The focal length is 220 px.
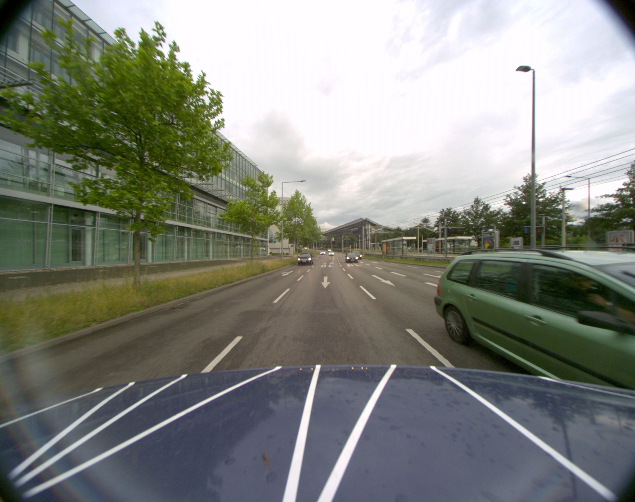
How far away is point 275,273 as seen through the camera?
1965 cm

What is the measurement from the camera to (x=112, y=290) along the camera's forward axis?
20.6 feet

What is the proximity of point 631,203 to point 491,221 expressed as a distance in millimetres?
19157

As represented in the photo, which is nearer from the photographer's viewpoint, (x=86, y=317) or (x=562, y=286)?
(x=562, y=286)

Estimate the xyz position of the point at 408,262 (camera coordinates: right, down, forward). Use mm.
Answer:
(11277, 1103, 27907)

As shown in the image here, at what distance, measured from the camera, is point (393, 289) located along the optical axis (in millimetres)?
9881

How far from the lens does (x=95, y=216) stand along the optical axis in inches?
624

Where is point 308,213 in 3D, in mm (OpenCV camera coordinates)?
(-1764, -6579, 36435)

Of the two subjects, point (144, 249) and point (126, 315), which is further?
point (144, 249)

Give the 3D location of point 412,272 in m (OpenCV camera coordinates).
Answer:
(7.25, 1.45, 17.30)

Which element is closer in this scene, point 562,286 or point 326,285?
point 562,286

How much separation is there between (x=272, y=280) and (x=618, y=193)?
42727mm

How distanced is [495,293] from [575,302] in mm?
947

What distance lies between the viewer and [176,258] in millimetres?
23815

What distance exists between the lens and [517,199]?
36377mm

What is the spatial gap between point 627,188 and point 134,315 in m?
46.9

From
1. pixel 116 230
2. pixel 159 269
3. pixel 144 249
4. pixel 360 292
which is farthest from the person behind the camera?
pixel 144 249

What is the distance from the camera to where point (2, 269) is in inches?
476

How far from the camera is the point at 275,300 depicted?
26.6 feet

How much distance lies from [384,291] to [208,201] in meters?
27.1

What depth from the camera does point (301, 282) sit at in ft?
43.2

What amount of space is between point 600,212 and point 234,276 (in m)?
43.1

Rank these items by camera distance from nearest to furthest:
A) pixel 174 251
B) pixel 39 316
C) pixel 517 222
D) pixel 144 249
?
pixel 39 316
pixel 144 249
pixel 174 251
pixel 517 222
